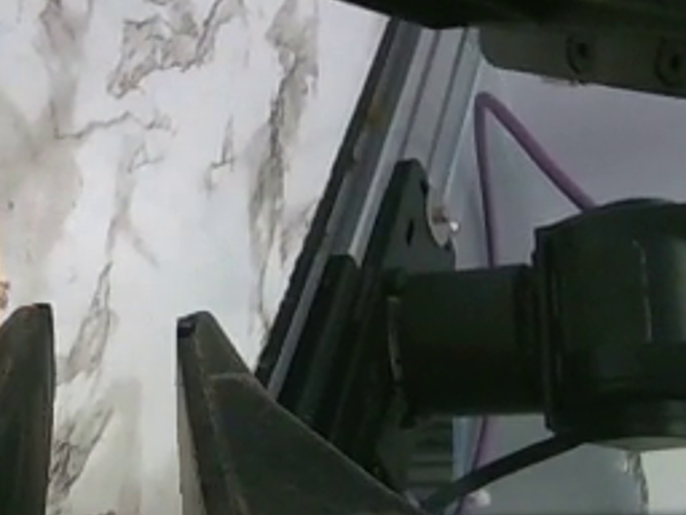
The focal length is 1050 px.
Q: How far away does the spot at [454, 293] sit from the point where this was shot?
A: That's 44.4 centimeters.
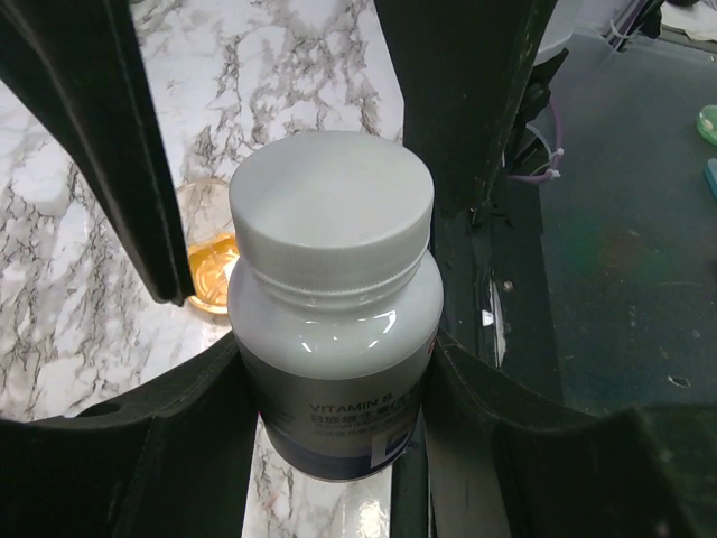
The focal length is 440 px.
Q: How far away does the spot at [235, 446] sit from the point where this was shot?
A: That's 11.0 centimeters.
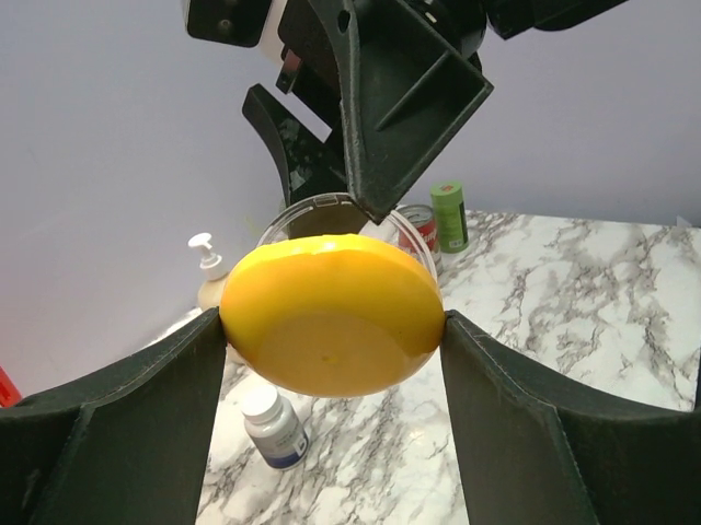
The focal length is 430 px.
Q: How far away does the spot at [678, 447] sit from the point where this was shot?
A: That's 4.4 centimeters.
